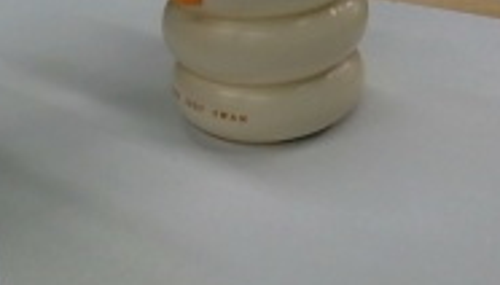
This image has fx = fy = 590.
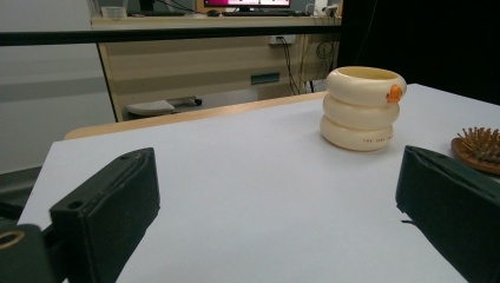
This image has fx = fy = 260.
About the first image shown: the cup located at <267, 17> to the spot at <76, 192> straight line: 120 mm
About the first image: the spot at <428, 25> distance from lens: 414 mm
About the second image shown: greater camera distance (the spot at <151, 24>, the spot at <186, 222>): the spot at <151, 24>
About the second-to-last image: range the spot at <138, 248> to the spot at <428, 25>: 271 mm
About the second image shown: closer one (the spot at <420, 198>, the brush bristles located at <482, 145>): the spot at <420, 198>
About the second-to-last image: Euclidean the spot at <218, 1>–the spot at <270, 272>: 117 mm
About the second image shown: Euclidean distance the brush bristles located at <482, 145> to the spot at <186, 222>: 357 mm
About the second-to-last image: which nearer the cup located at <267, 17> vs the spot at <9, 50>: the cup located at <267, 17>
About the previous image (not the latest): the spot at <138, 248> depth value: 240 mm
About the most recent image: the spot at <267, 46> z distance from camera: 1556 mm
